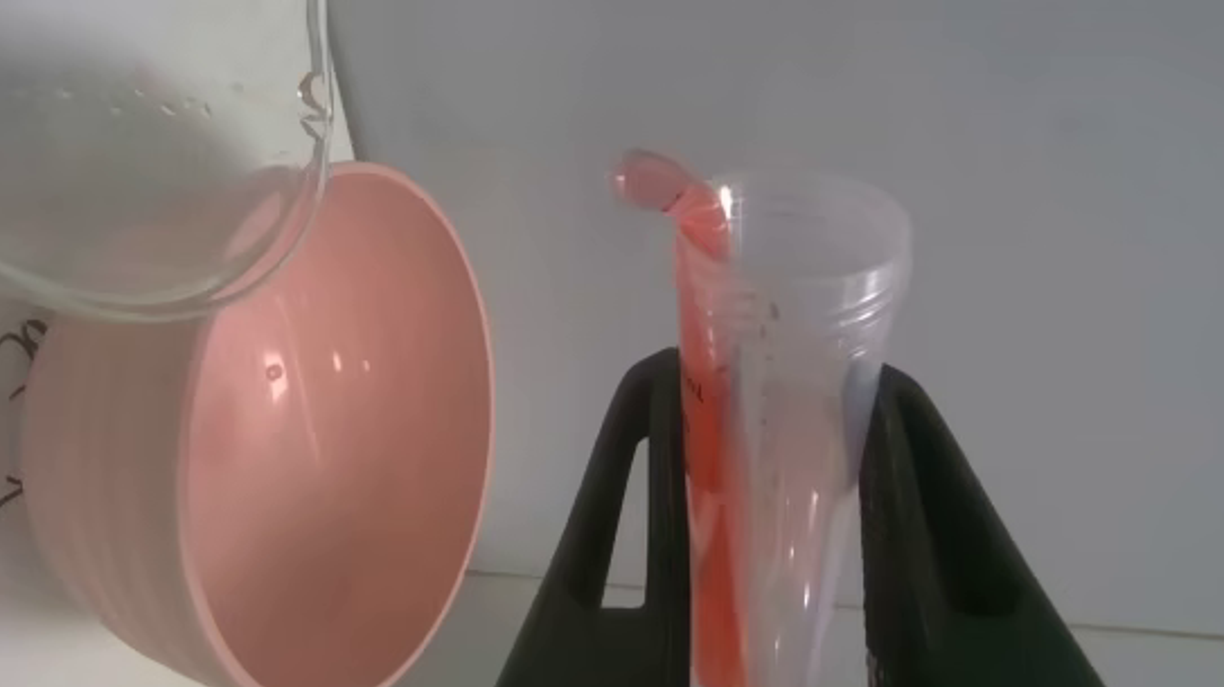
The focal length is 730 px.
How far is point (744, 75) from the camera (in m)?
0.28
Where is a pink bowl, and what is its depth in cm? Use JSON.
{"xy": [258, 438], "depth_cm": 23.5}
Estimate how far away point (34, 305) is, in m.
0.17
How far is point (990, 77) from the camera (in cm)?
26.9
